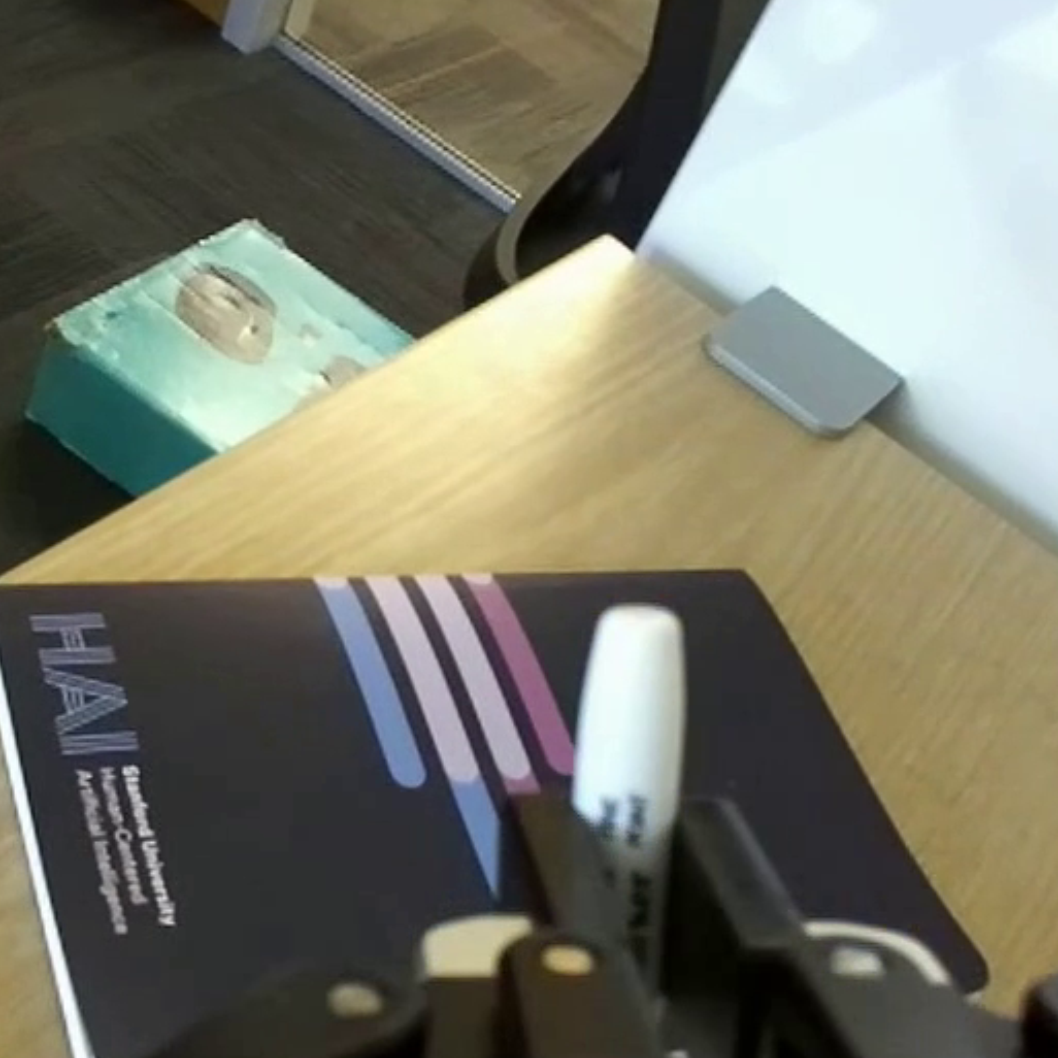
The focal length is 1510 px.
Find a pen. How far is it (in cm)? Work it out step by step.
Location: (630, 691)
Edges: (572, 786), (679, 794)
Span in the image = √((679 − 572)² + (794 − 786)²) = 107 px
Actual span ≈ 1.1 cm
Depth = focal length × actual span / span in the image = 1510 × 1.1 / 107 = 15.5 cm
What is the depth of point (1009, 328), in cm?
48.8
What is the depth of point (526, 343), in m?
0.47
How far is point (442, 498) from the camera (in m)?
0.41
